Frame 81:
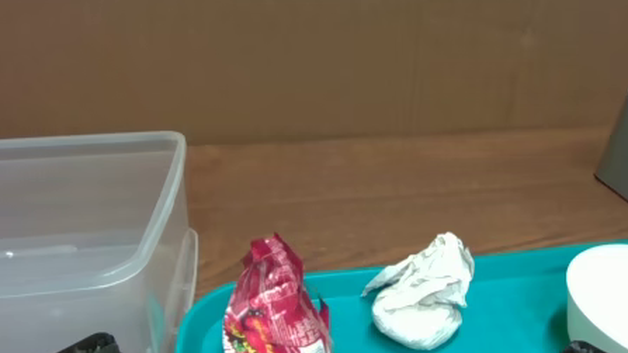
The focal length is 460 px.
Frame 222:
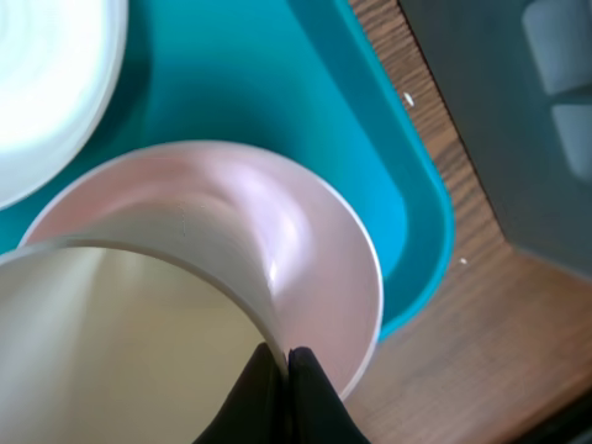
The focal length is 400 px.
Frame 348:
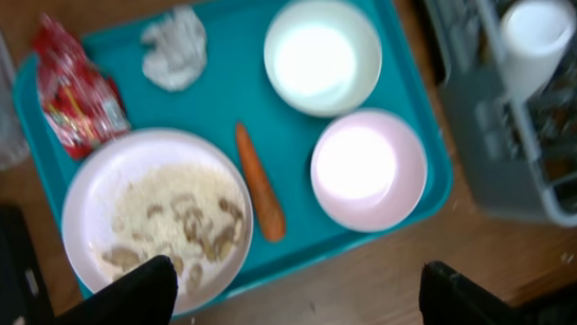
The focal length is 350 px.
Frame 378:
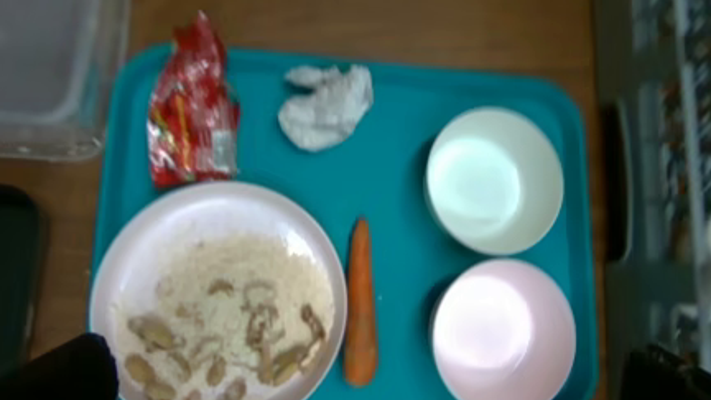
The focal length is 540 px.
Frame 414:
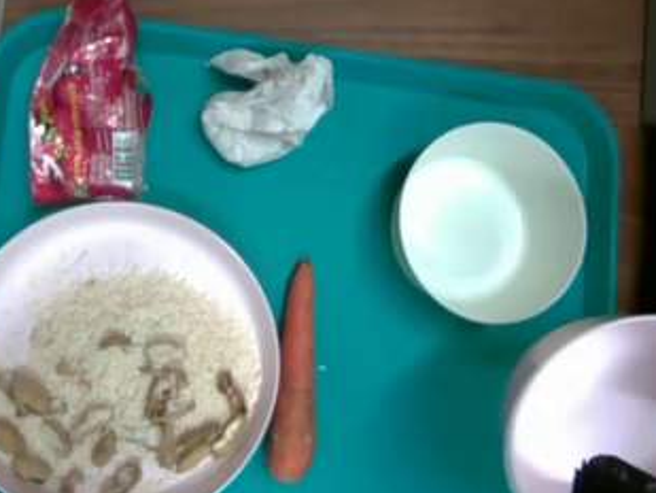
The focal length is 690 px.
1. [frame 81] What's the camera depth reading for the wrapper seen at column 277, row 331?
About 287mm.
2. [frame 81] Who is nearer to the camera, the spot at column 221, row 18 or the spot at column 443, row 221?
The spot at column 443, row 221 is in front.
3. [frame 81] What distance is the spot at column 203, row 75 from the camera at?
Roughly 580mm.
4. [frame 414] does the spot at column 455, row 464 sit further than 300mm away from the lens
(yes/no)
yes
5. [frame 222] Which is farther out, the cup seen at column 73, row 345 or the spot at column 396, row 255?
The spot at column 396, row 255 lies farther out.
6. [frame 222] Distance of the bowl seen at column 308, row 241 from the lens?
The camera is 157mm from the bowl seen at column 308, row 241.
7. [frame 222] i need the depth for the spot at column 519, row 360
I'd estimate 235mm.
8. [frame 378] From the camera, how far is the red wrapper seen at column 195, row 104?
Maybe 414mm.
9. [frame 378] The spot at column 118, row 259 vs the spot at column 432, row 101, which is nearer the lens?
The spot at column 118, row 259, by the look of it.
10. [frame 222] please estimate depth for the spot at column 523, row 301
The spot at column 523, row 301 sits about 221mm away.
